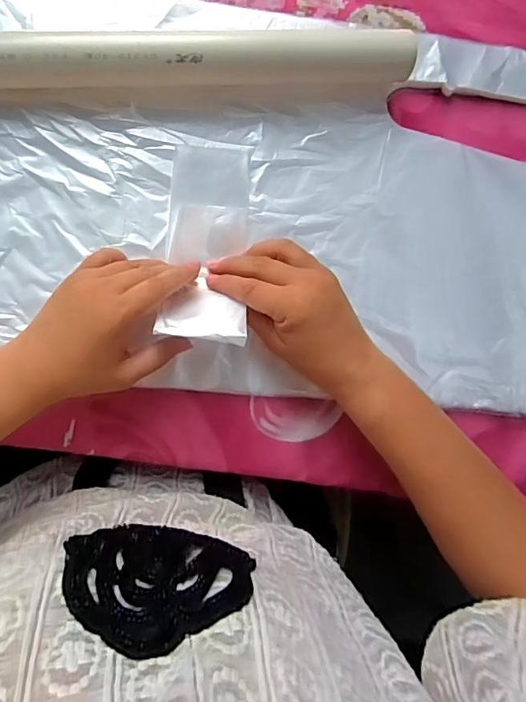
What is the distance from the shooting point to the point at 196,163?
34.4 centimetres

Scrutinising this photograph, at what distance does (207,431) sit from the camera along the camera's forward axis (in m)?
0.389

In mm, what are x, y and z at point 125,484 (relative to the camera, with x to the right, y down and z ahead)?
(-118, 104, 409)

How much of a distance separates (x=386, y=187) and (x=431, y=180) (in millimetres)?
38

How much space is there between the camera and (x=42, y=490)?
15.70 inches

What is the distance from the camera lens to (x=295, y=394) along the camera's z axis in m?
0.394

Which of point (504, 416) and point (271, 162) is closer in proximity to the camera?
point (271, 162)

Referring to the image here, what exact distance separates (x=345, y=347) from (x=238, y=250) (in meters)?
0.110

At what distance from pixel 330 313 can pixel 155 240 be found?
14.4 centimetres

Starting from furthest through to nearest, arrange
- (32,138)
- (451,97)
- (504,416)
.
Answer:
(504,416)
(451,97)
(32,138)

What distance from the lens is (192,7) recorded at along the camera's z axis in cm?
32.0

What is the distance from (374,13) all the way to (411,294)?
0.797 ft

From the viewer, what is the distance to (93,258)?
31.8cm

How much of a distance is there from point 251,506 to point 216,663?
0.185 m

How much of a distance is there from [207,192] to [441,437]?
24.0cm

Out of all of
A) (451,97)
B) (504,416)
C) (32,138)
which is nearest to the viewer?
(32,138)

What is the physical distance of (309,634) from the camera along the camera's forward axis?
27.2 centimetres

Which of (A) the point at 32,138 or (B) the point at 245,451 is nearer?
(A) the point at 32,138

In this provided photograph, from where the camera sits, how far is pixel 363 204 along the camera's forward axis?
1.261ft

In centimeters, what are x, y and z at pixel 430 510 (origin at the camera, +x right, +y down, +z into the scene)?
(11.0, 9.9, 36.5)

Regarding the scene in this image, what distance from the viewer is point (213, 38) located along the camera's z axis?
30.0 centimetres

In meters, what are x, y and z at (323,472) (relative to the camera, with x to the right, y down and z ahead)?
(0.045, 0.090, 0.419)
